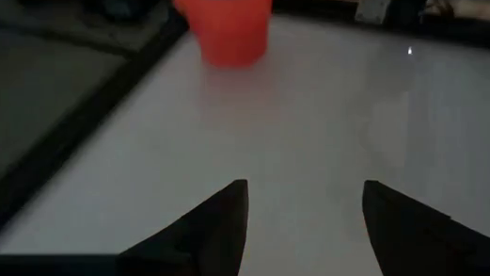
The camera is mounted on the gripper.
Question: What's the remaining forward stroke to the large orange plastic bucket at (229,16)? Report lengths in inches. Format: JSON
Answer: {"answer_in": 13.3}

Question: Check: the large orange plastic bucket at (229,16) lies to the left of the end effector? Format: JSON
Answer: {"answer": true}

